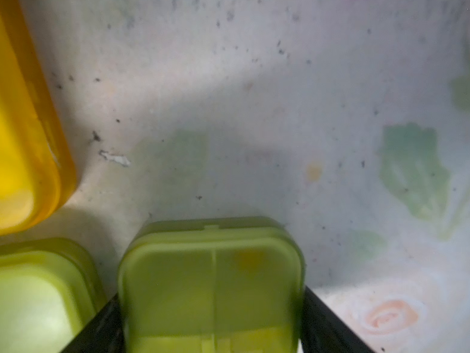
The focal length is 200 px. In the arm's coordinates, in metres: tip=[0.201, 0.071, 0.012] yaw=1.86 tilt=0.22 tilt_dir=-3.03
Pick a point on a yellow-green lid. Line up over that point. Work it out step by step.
Yellow-green lid: at (230, 303)
Spot straight below the gripper: (209, 294)
Offset right in the image ≈ 0.007 m
Offset up in the image ≈ 0.014 m, after correcting for the viewing angle (in raw pixels, the point is below the landing spot)
Image right, in the arm's axes = (cos(yaw), sin(yaw)) = (cos(1.86), sin(1.86)) = (-0.285, 0.958)
Image up, in the arm's axes = (-sin(yaw), cos(yaw)) = (-0.958, -0.285)
Move = offset right × image right + offset up × image up = 0.007 × (-0.285, 0.958) + 0.014 × (-0.958, -0.285) = (-0.015, 0.003) m
Target = tip + move = (0.201, 0.071) + (-0.015, 0.003) = (0.186, 0.074) m
Distance to move = √((-0.015)² + 0.003²) = 0.015 m
Lined up before the move (within 0.02 m)? 0.015 < 0.02, so yes
